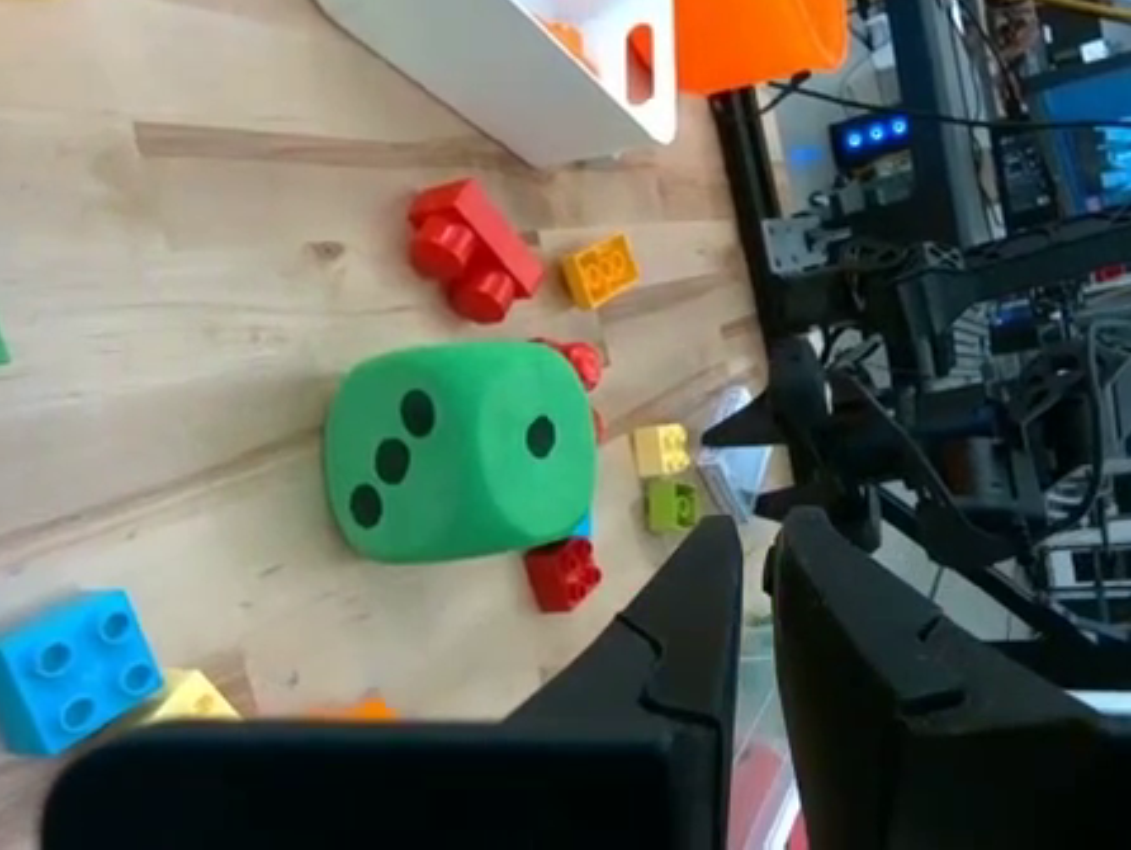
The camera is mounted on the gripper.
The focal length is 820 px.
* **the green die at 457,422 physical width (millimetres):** 104
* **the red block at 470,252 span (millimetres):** 64
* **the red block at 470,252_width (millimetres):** 44
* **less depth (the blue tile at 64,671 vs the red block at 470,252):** blue tile
